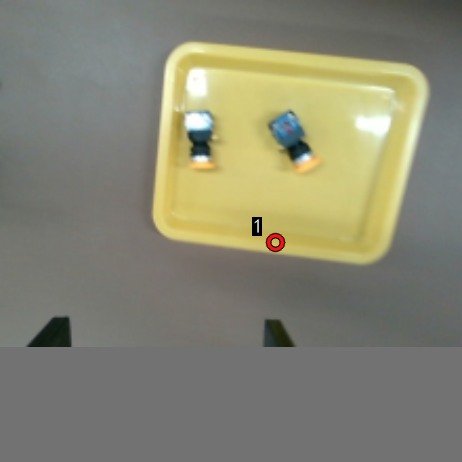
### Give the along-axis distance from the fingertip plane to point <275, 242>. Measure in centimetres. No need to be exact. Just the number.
31

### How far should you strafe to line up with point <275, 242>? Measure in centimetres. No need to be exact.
right by 13

